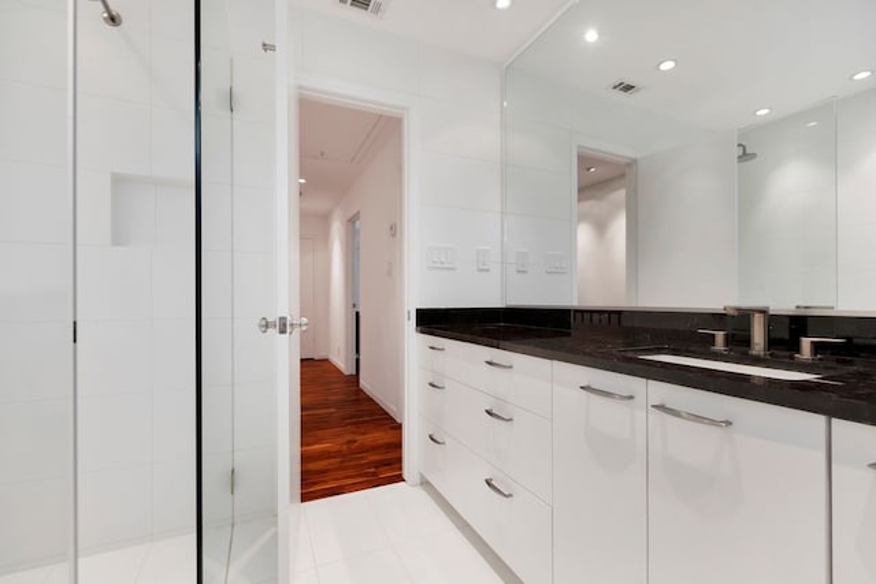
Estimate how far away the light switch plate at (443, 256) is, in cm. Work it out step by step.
Opposite edges: (426, 257), (455, 257)
Real span ≈ 16.6 cm
Span in the image = 455 - 426 = 29 px
Focal length ≈ 370 px
Depth = focal length · real span / span in the image = 370 · 16.6 / 29 = 211.8 cm
